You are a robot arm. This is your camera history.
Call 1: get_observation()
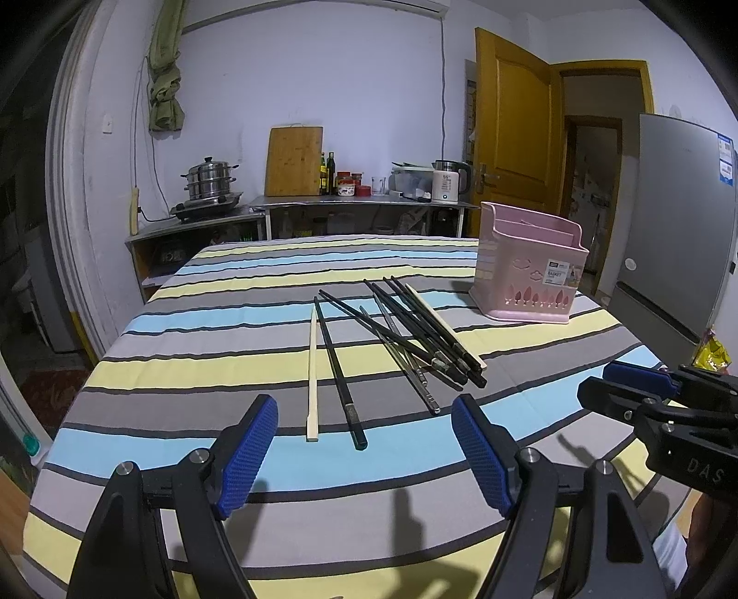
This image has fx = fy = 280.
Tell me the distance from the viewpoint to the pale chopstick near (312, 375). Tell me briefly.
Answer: Roughly 9.6 inches.
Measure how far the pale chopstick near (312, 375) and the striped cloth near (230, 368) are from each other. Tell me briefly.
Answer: I get 3.2 inches.
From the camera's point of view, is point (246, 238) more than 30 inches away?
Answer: yes
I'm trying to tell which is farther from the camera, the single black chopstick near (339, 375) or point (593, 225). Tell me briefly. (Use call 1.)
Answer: I'd go with point (593, 225).
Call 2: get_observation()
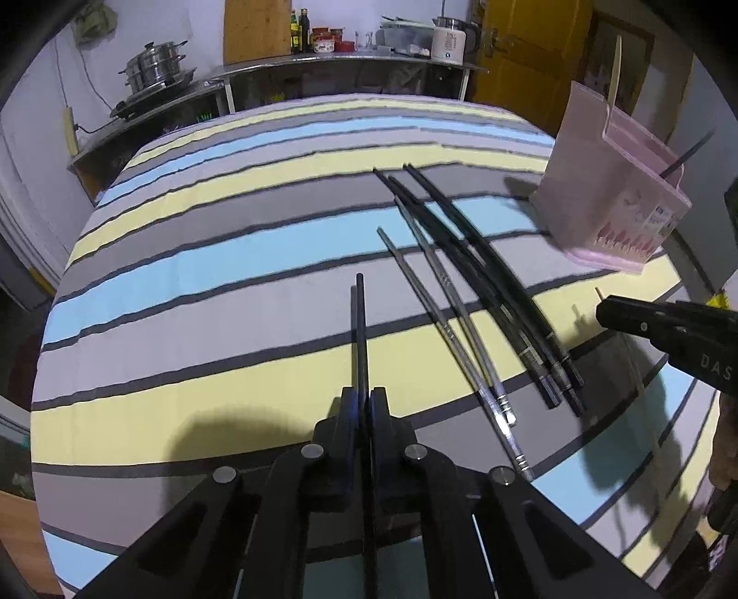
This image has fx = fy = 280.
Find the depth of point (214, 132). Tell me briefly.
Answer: Roughly 12.0 inches.
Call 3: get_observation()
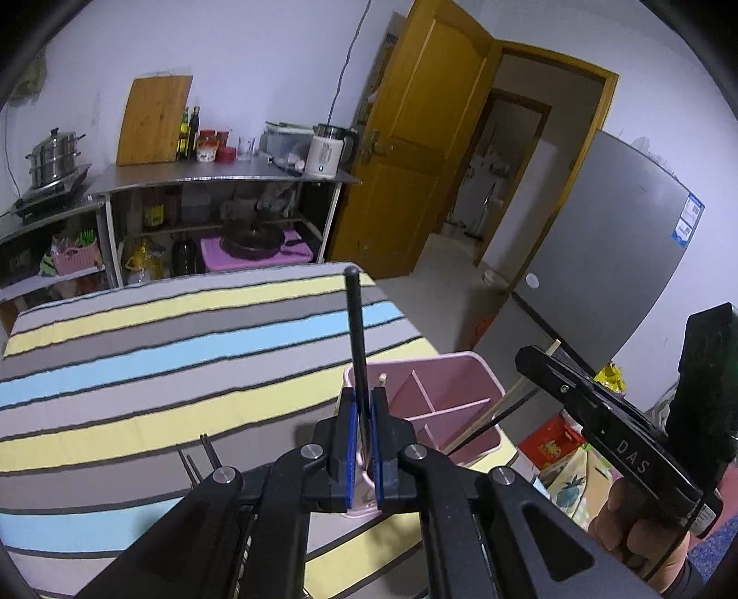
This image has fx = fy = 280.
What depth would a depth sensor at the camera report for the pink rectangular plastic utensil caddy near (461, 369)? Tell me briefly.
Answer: It's roughly 11.0 inches from the lens.
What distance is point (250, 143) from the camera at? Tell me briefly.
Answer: Roughly 43.9 inches from the viewpoint.
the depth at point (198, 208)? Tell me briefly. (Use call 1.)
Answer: 42.2 inches or so.
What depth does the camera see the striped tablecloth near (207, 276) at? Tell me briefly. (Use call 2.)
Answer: I'd say 6.6 inches.
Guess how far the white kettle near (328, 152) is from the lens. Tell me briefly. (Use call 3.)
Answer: Maybe 40.9 inches.
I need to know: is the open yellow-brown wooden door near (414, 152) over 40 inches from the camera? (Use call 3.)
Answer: yes
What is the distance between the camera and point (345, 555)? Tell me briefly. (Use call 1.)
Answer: About 4.5 inches from the camera.
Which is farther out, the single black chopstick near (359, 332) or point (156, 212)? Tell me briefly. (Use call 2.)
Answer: point (156, 212)
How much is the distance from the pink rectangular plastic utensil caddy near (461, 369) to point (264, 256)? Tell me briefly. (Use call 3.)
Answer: Roughly 44.6 inches in a straight line.
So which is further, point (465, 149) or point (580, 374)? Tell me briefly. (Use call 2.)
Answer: Point (465, 149) is deeper.
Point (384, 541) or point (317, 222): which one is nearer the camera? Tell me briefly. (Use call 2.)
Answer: Point (384, 541).
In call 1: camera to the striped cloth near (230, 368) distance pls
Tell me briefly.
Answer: Roughly 9.7 inches from the viewpoint.
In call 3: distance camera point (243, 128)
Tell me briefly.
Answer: Maybe 42.8 inches.
